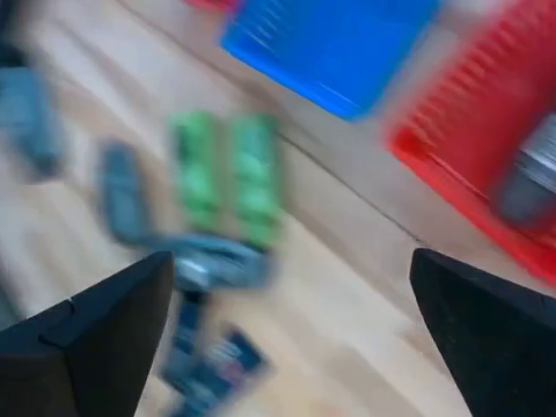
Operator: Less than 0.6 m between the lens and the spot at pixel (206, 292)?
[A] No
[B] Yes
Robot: [B] Yes
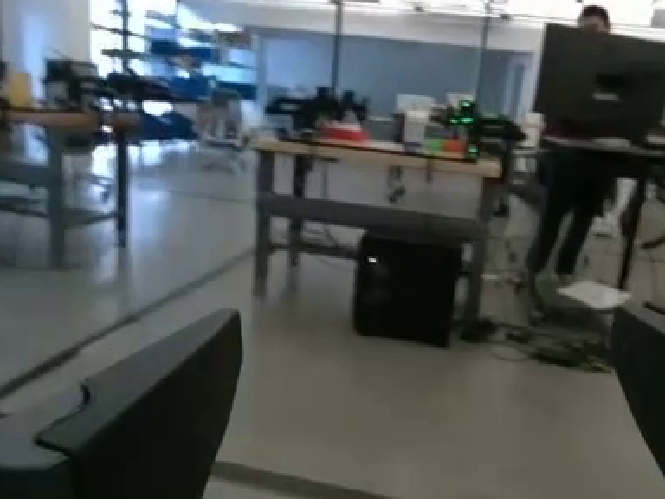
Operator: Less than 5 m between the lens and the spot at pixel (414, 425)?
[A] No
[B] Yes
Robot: [B] Yes
